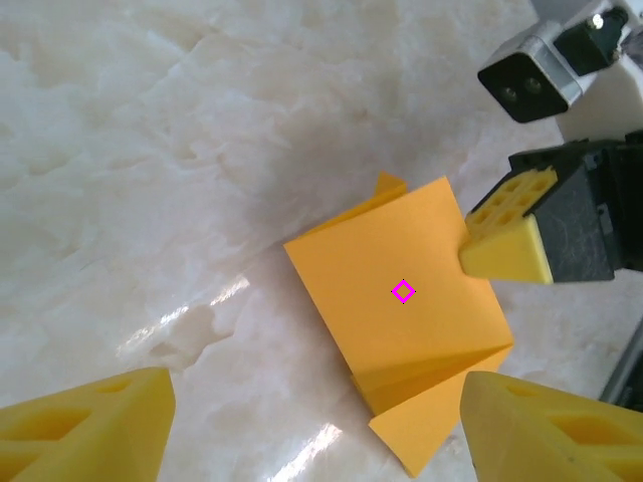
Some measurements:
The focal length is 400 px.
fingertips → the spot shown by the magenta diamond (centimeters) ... 11
